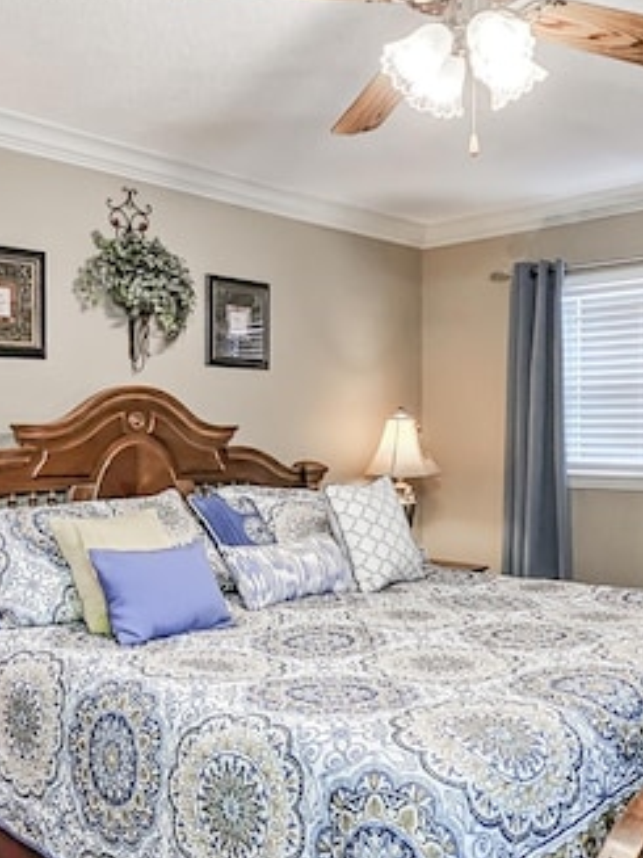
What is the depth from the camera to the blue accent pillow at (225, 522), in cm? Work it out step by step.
Edge pixels: (203, 491), (240, 546)
Actual span across the line of sight ≈ 24.2 cm
Span in pixels = sqrt((240 - 203)^2 + (546 - 491)^2) = 66 px
Focal length ≈ 910 px
Depth = focal length * actual span / span in pixels = 910 * 24.2 / 66 = 333.7 cm
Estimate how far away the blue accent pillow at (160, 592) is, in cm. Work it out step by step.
Edge pixels: (104, 600), (215, 576)
Actual span across the line of sight ≈ 32.5 cm
Span in pixels = sqrt((215 - 104)^2 + (600 - 576)^2) = 114 px
Depth = focal length * actual span / span in pixels = 910 * 32.5 / 114 = 259.4 cm
